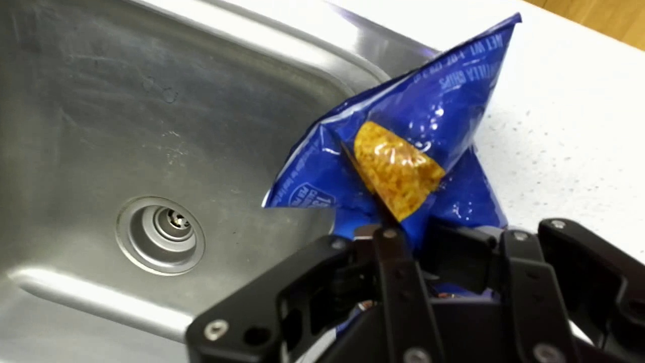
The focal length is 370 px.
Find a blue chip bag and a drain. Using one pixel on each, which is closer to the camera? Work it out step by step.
Blue chip bag: at (406, 124), depth ≈ 13.4 cm
Drain: at (159, 235), depth ≈ 49.5 cm
Compare the depths: 13.4 < 49.5
Closer to the camera: blue chip bag
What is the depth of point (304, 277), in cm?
10.5
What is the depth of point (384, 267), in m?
0.098
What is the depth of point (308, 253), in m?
0.115
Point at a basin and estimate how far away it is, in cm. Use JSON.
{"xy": [164, 92], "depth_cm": 38.3}
